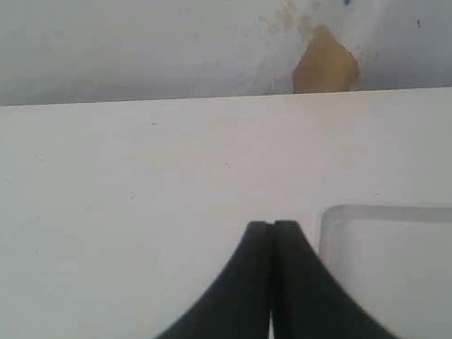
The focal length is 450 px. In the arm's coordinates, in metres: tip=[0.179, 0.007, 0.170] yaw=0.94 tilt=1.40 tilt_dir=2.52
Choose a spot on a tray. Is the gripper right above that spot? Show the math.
Tray: pixel (413, 218)
Spot straight below the gripper: below the picture
Gap right in the picture ≈ 0.122 m
Gap up in the picture ≈ 0.229 m
Picture right, in the arm's axes = (cos(yaw), sin(yaw)) = (cos(0.94), sin(0.94)) = (0.590, 0.808)
Picture up, in the arm's axes = (-sin(yaw), cos(yaw)) = (-0.808, 0.590)
Move = gap right × picture right + gap up × picture up = 0.122 × (0.590, 0.808) + 0.229 × (-0.808, 0.590) = (-0.113, 0.234) m
Goal = tip + move = (0.179, 0.007) + (-0.113, 0.234) = (0.066, 0.241) m
Distance to move = √((-0.113)² + 0.234²) = 0.260 m
Lined up (within 0.02 m)? 0.260 ≥ 0.02, so no
